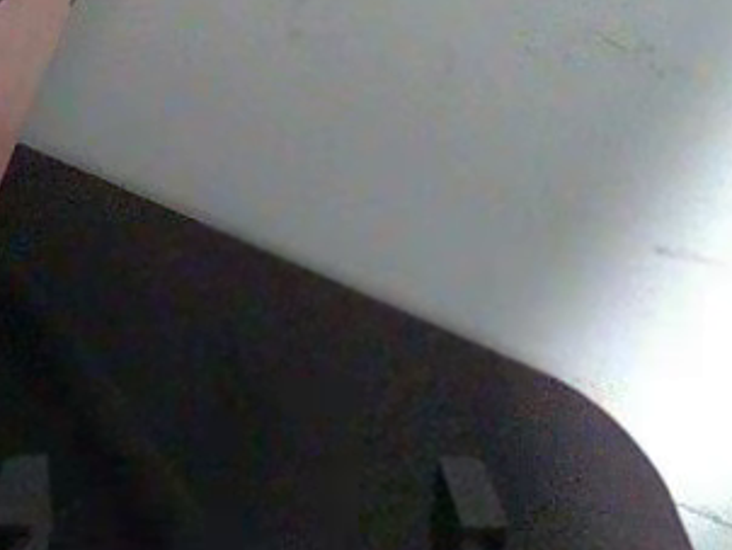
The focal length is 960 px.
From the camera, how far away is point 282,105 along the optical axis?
14.81 inches

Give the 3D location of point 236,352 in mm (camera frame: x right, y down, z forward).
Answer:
(-48, 28, 350)

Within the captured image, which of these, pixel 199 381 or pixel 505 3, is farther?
pixel 505 3

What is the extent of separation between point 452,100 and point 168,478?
0.182 metres

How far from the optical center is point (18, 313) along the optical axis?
0.300 m

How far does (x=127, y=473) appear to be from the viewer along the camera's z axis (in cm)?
28.3

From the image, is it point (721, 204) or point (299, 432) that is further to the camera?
point (721, 204)

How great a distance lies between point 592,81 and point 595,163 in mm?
37

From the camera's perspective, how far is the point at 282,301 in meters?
0.387

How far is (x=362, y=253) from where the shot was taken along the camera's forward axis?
42.1cm

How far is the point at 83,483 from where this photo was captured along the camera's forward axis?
10.70 inches

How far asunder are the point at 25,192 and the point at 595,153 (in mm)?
224

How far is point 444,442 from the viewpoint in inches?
15.03

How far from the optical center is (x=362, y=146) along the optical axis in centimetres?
38.9

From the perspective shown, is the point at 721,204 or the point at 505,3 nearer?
the point at 505,3

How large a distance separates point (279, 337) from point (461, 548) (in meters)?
0.224

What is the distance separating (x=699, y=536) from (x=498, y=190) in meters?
0.244

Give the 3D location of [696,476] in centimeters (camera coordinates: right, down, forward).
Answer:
(15.8, 9.6, 50.9)

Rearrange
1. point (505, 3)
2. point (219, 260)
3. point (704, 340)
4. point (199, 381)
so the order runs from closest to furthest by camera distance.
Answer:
1. point (199, 381)
2. point (505, 3)
3. point (219, 260)
4. point (704, 340)

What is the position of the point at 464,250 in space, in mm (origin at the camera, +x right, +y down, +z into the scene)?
(40, -11, 422)

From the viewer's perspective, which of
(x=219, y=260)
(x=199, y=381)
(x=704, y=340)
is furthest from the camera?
(x=704, y=340)

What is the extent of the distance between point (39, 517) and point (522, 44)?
0.276 m

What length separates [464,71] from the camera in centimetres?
37.1
